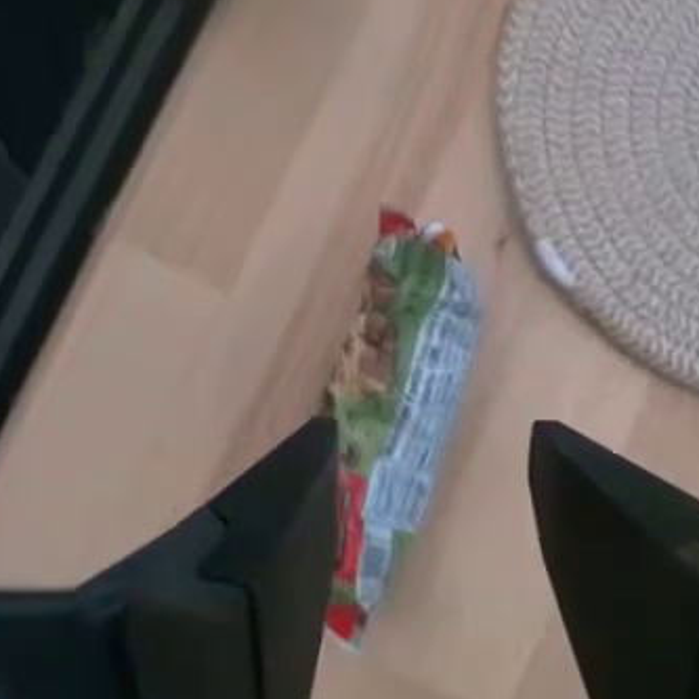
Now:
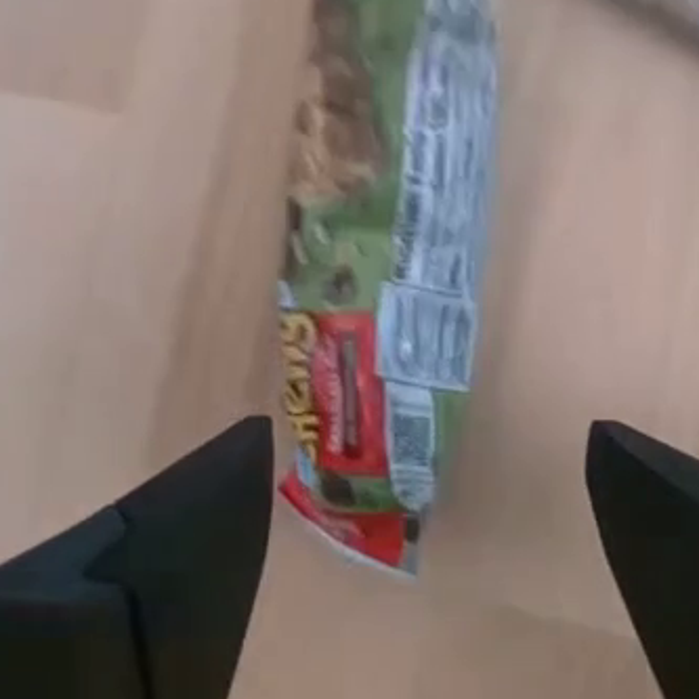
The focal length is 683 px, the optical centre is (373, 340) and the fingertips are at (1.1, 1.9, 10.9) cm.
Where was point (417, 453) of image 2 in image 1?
[375, 571]
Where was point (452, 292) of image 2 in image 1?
[418, 470]
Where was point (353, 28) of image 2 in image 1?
[392, 296]
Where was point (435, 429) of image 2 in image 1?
[389, 556]
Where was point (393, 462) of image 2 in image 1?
[360, 575]
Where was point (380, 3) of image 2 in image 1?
[412, 286]
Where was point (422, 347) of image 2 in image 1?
[392, 502]
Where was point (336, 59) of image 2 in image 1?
[377, 313]
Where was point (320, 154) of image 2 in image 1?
[354, 369]
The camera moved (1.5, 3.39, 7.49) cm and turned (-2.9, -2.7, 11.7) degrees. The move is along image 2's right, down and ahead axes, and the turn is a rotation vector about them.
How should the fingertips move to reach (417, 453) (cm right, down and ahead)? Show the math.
In image 1: (375, 571)
Lens distortion: small
Without the rotation = (375, 571) rotated by (2.9, 2.7, -11.7) degrees = (449, 526)
Disparity in y = 526 - 453 = 73 px
Pixels from centre = 526 - 340 = 186 px
Depth = (focal length * move down - pixels from centre * move ahead) / disparity = (683 * 3.39 - 186 * 7.49) / 73 = (2315.37 - 1393.14) / 73 = 922.23 / 73 = 12.6 cm
Right of the camera = (x - centre x) * depth / focal length = (417 - 373) * 12.6 / 683 = 0.8 cm
Down from the camera = (y - centre y) * depth / focal length = (453 - 340) * 12.6 / 683 = 2.1 cm
Offset = (right, down, depth) - fingertips = (0.8, 2.1, 12.6) - (1.1, 1.9, 10.9) = (-0.3, 0.2, 1.7) cm
Would the fingertips close on that exact spot? no
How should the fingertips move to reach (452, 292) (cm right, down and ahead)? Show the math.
In image 1: (418, 470)
Lens distortion: small
Without the rotation = (418, 470) rotated by (2.9, 2.7, -11.7) degrees = (472, 420)
Disparity in y = 420 - 292 = 128 px
Pixels from centre = 420 - 340 = 80 px
Depth = (focal length * move down - pixels from centre * move ahead) / disparity = (683 * 3.39 - 80 * 7.49) / 128 = (2315.37 - 599.2) / 128 = 1716.17 / 128 = 13.4 cm
Right of the camera = (x - centre x) * depth / focal length = (452 - 373) * 13.4 / 683 = 1.5 cm
Down from the camera = (y - centre y) * depth / focal length = (292 - 340) * 13.4 / 683 = -0.9 cm
Offset = (right, down, depth) - fingertips = (1.5, -0.9, 13.4) - (1.1, 1.9, 10.9) = (0.4, -2.8, 2.5) cm
Would the fingertips close on that exact spot? no
